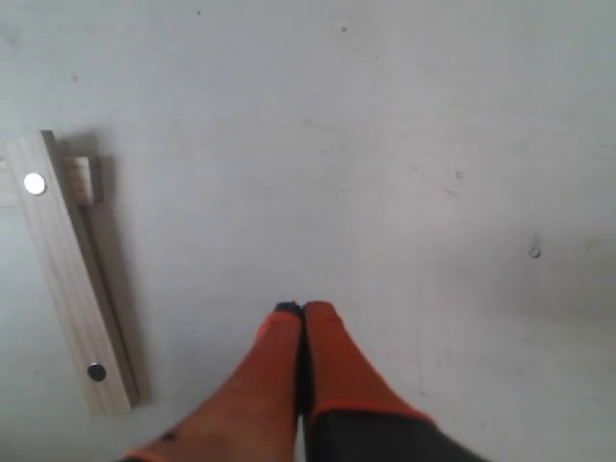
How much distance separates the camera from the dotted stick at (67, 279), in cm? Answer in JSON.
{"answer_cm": 18.1}
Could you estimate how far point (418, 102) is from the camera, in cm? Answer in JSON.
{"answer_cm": 16.6}
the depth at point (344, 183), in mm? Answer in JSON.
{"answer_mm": 173}
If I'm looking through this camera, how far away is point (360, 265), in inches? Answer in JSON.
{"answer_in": 6.9}
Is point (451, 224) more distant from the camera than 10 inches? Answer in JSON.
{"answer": false}
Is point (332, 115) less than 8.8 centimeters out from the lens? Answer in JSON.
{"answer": false}
